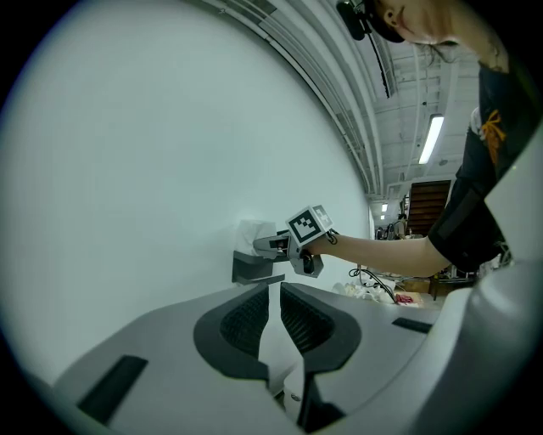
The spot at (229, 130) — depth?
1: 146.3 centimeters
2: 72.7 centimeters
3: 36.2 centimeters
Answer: 3: 36.2 centimeters
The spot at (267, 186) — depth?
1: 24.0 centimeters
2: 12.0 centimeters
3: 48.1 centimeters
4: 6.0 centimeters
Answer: 3: 48.1 centimeters
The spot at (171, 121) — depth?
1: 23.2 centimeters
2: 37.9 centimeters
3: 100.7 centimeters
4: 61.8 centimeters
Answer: 1: 23.2 centimeters
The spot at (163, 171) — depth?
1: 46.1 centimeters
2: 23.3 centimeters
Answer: 2: 23.3 centimeters
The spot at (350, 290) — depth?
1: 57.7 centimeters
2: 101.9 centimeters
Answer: 2: 101.9 centimeters
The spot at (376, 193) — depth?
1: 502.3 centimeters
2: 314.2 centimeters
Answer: 2: 314.2 centimeters
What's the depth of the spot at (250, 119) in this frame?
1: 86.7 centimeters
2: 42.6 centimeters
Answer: 2: 42.6 centimeters
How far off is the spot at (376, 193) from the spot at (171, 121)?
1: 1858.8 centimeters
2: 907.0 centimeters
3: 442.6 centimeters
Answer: 3: 442.6 centimeters
